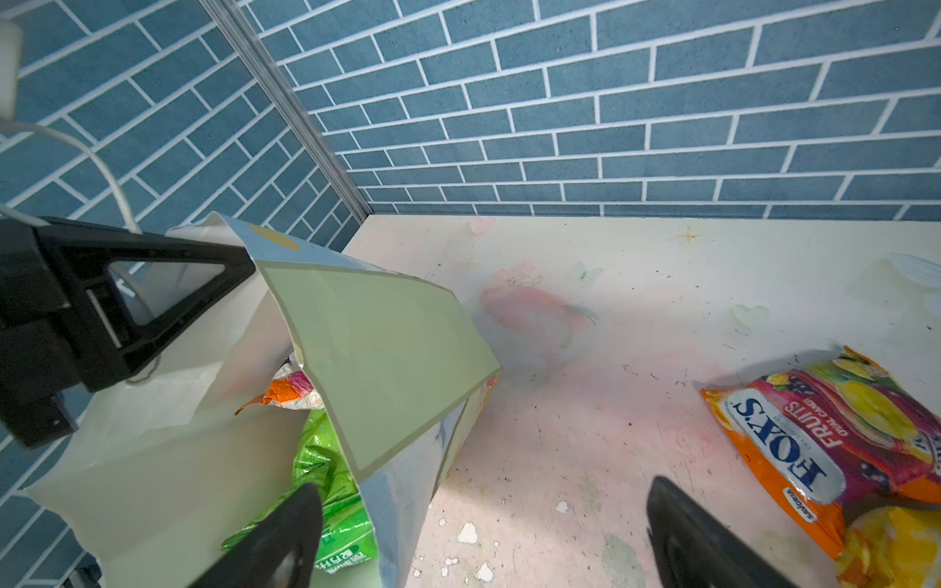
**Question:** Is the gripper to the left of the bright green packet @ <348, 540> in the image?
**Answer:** No.

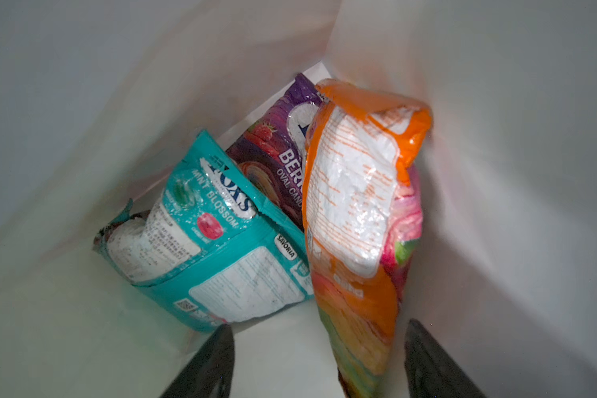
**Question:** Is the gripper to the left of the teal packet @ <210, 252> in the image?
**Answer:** No.

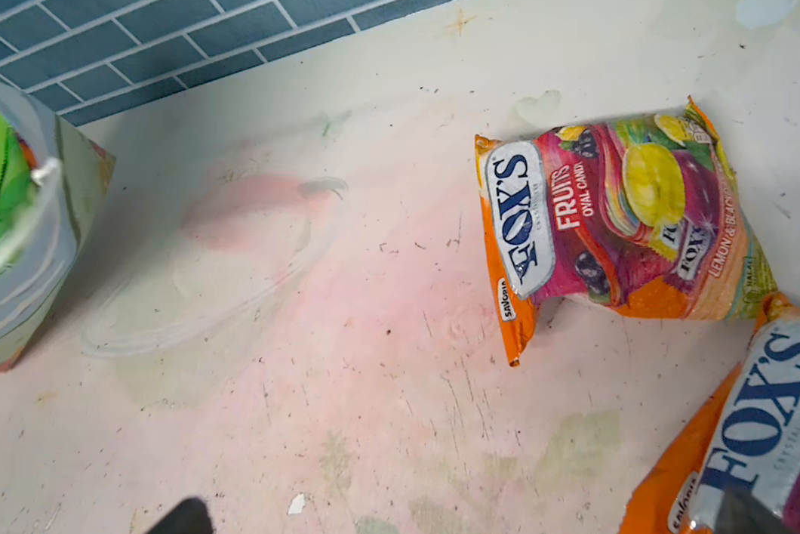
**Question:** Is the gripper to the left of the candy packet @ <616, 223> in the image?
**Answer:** Yes.

